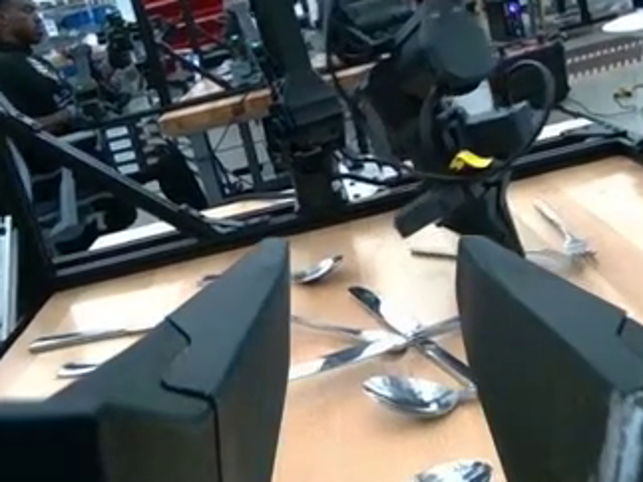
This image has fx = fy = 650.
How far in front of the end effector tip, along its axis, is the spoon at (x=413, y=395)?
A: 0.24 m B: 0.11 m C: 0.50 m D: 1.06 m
A
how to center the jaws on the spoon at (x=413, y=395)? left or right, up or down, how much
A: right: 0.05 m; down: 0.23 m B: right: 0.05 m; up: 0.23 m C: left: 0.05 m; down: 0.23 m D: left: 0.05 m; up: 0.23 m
A
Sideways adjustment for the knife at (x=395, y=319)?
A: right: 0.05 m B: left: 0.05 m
A
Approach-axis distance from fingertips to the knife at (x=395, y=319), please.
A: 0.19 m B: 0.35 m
B
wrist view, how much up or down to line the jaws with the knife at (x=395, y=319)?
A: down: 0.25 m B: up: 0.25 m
A
